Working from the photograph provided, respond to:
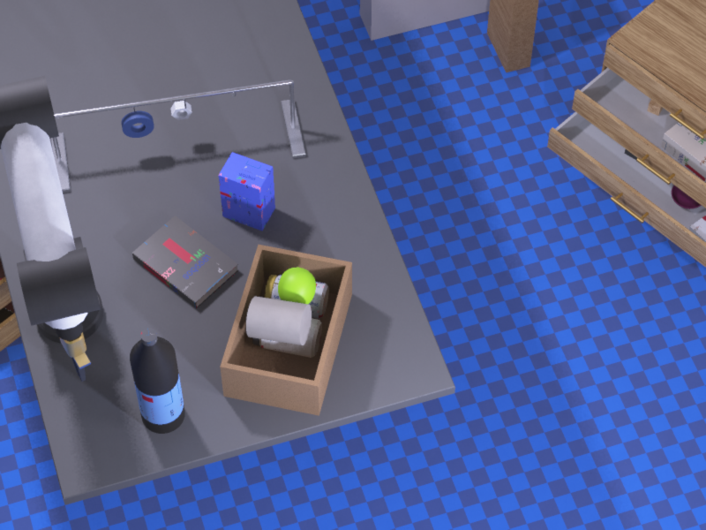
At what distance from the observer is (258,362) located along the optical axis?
363.6 centimetres

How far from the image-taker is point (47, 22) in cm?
414.6

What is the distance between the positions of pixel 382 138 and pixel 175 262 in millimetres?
1464

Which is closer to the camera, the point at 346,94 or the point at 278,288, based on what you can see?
the point at 278,288

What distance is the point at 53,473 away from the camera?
4.49m

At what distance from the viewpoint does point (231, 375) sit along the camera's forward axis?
3516 mm

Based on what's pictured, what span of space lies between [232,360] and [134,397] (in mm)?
219

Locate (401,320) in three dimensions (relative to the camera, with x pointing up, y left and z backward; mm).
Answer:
(-116, -101, -3697)

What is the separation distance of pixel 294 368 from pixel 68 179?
2.271 feet

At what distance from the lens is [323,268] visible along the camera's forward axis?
3655 mm

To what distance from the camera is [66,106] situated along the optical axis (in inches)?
157.81

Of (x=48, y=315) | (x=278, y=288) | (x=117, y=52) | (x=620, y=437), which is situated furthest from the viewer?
(x=620, y=437)

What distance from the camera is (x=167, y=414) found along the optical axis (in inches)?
137.34

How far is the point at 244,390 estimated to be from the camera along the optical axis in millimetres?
3556

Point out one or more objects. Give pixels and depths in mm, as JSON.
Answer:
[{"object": "nut", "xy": [181, 110], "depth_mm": 3873}, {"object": "box", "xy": [247, 191], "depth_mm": 3716}]

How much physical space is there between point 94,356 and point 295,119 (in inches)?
28.80

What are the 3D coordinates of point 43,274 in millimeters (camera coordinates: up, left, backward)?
(-15, 508, -2897)

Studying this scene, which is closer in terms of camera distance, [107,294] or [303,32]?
[107,294]
